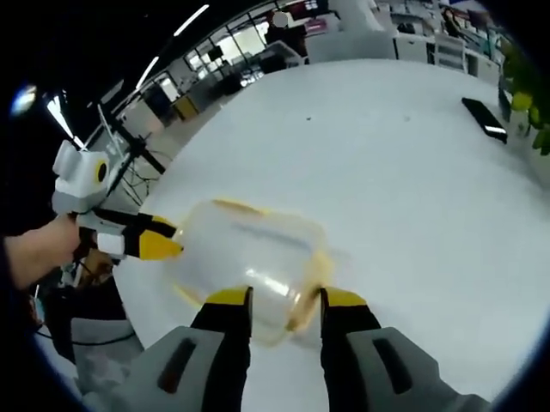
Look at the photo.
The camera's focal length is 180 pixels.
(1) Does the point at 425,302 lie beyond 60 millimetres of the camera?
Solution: Yes
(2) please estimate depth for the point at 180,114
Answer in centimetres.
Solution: Depth: 413.7 centimetres.
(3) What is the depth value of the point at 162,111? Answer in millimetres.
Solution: Around 4100 millimetres.
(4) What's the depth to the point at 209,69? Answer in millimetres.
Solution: Maybe 3848 millimetres.
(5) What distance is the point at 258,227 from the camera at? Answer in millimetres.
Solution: 251 millimetres, roughly.
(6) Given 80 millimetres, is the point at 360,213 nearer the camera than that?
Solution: No
